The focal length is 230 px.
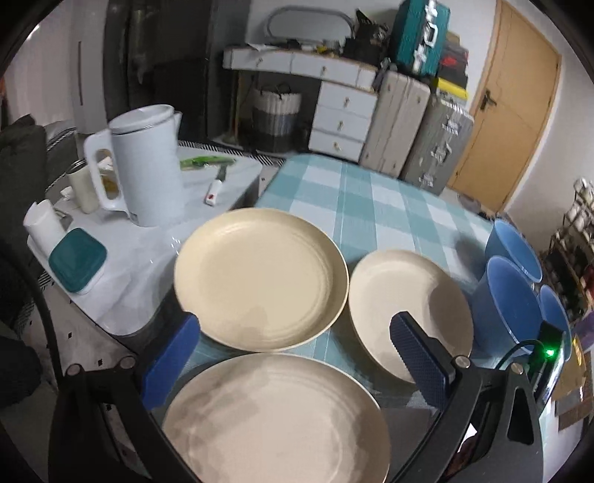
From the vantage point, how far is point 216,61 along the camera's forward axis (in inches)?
41.77

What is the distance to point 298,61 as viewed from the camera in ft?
3.279

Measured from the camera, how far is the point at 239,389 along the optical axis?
0.576ft

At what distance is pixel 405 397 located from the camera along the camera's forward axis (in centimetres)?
18.7

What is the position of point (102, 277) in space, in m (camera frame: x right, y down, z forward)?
(-0.350, 0.056, 0.302)

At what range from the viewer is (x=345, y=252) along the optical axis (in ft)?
1.060

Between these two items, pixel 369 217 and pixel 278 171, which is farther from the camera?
pixel 278 171

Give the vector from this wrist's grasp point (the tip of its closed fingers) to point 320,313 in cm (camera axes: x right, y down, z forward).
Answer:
(2.9, 3.8, 11.3)

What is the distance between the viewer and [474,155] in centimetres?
145.9

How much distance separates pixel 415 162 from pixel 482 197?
3.969 ft

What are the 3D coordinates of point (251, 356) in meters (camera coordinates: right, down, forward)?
(-0.038, 0.094, 0.178)

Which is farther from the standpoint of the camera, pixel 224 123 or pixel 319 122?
pixel 224 123

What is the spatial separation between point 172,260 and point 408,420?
0.421 m

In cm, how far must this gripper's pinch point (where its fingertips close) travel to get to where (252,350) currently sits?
8.5

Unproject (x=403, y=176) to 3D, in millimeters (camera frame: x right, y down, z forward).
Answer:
(738, -477, 1369)

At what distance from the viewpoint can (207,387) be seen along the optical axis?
15.8 cm

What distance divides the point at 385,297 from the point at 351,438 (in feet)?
0.596

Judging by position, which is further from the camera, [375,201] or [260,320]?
[375,201]

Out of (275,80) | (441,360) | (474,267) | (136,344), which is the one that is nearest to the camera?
(441,360)

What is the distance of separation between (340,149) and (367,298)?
1332mm

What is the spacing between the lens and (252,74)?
1.425 metres

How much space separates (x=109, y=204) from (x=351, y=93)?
1318 millimetres

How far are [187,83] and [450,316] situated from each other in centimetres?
177.7

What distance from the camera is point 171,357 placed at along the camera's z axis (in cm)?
7.4

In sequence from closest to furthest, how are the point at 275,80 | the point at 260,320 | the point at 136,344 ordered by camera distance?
1. the point at 260,320
2. the point at 136,344
3. the point at 275,80

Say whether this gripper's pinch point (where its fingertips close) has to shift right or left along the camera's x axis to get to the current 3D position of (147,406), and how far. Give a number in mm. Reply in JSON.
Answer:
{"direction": "left", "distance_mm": 49}

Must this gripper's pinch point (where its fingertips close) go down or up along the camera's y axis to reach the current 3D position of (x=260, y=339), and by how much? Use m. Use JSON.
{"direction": "down", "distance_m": 0.058}
